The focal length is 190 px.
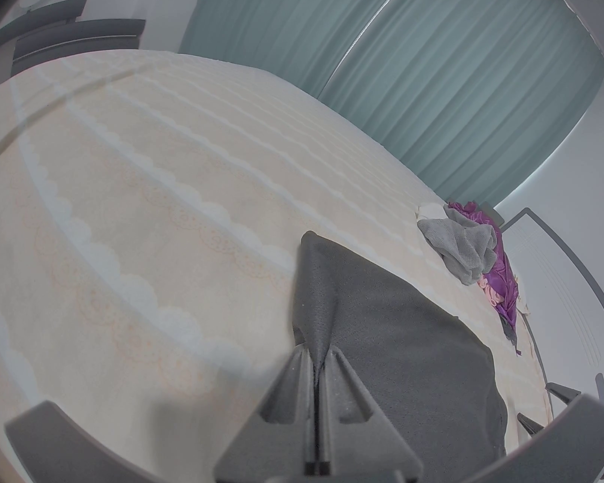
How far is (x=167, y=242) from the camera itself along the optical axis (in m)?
0.104

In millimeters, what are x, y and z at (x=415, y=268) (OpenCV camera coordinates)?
(154, 36, 238)

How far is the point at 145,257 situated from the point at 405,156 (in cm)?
162.5

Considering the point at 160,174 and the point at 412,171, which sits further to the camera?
the point at 412,171

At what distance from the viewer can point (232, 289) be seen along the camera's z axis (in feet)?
0.355

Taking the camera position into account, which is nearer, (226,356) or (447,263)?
(226,356)

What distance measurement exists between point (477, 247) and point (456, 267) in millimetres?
72

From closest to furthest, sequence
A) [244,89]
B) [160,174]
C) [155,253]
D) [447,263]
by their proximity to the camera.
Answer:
1. [155,253]
2. [160,174]
3. [447,263]
4. [244,89]

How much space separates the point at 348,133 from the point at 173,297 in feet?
2.553

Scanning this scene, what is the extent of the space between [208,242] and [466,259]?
1.382 feet

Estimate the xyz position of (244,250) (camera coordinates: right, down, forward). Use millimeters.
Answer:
(-39, 6, 129)

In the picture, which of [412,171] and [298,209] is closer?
[298,209]

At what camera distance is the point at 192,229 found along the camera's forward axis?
0.389 feet

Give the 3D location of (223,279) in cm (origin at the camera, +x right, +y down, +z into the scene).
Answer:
(-4.6, 2.2, 10.9)

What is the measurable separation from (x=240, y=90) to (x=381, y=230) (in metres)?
0.445

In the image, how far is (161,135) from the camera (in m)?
0.161

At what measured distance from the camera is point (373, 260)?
0.649ft

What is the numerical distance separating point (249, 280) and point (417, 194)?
0.665m

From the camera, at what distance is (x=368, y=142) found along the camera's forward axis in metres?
0.829

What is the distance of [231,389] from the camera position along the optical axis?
0.242 ft

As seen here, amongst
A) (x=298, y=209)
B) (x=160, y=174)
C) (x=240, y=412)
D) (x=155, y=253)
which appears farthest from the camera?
(x=298, y=209)

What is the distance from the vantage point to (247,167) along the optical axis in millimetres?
194

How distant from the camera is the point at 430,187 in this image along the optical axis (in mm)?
1349
